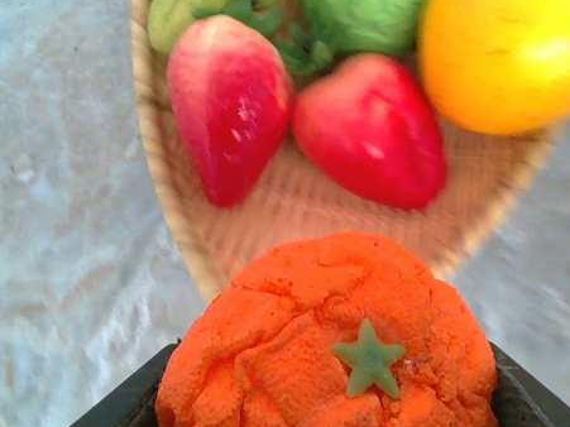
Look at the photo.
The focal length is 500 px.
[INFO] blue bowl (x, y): Not in this picture
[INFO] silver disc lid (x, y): No silver disc lid in view
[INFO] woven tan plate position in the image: x=300, y=211
